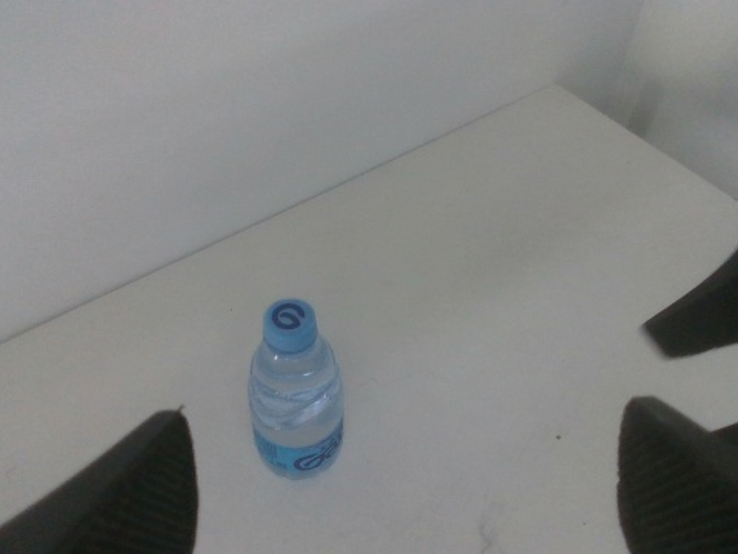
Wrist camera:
Do you know how far the fingertips are from the bottle, in cm? Number only.
=> 31.6
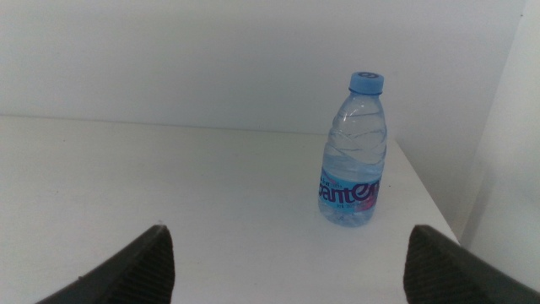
Do you know how far the fingertips are from the bottle, in cm? Number only.
=> 26.6
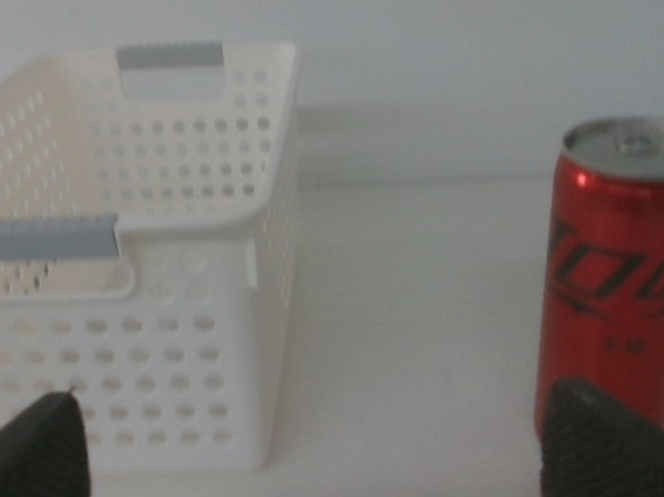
Do you know how far the fingertips are from the red can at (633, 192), in cm? Number only.
=> 18.3
